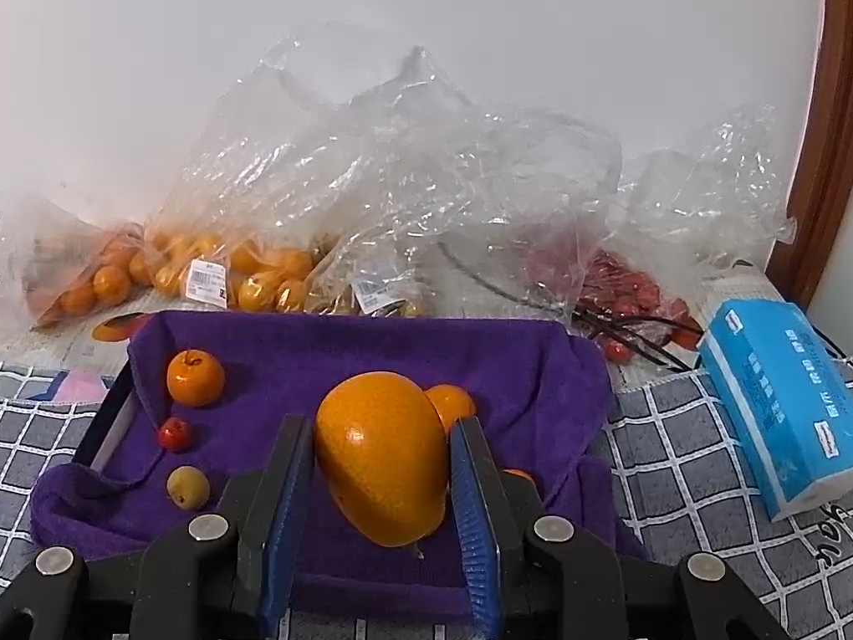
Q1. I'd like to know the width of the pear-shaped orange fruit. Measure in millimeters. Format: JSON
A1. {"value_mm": 28}

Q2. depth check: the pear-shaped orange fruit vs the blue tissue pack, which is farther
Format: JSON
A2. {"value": "blue tissue pack"}

